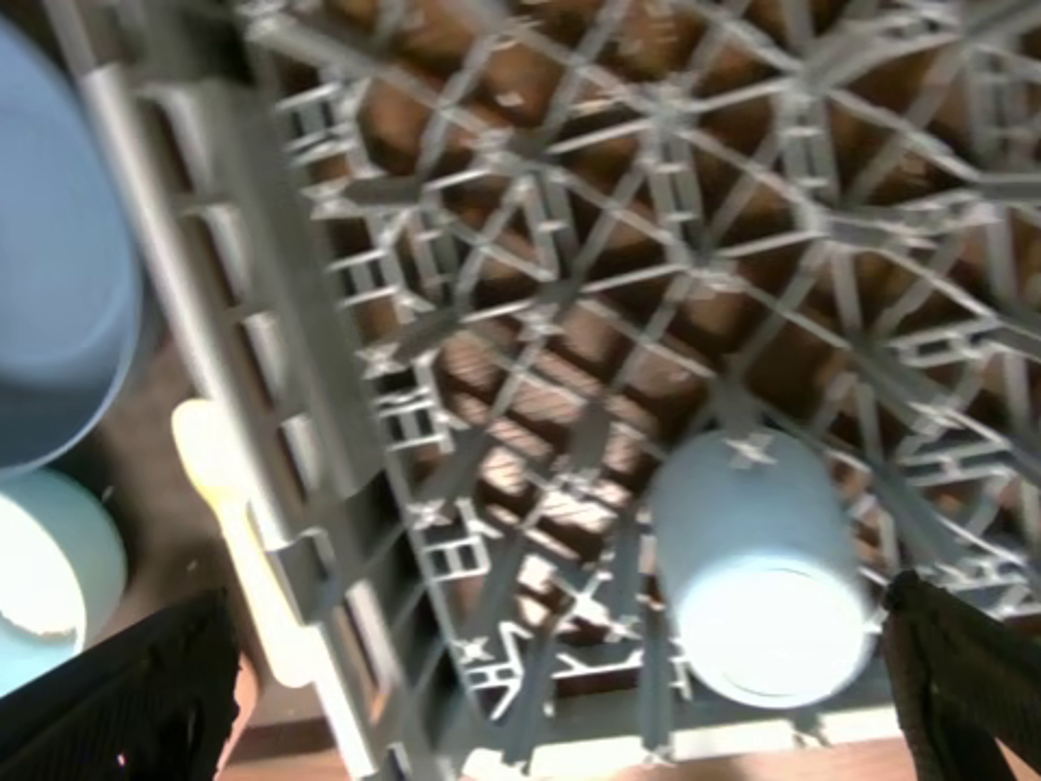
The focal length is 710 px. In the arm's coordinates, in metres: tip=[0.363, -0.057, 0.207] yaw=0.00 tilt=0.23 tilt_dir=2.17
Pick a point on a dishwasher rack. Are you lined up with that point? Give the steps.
Dishwasher rack: pixel (506, 278)
Where the gripper would land: (615, 353)
Gap right in the picture ≈ -0.045 m
Gap up in the picture ≈ 0.031 m
Picture right, in the arm's axes = (cos(yaw), sin(yaw)) = (cos(0.00), sin(0.00)) = (1.000, 0.000)
Picture up, in the arm's axes = (-sin(yaw), cos(yaw)) = (0.000, 1.000)
Move = gap right · picture right + gap up · picture up = -0.045 · (1.000, 0.000) + 0.031 · (0.000, 1.000) = (-0.045, 0.031) m
Target = tip + move = (0.363, -0.057) + (-0.045, 0.031) = (0.318, -0.026) m
Distance to move = √((-0.045)² + 0.031²) = 0.055 m
Lined up (within 0.02 m)? 0.055 ≥ 0.02, so no
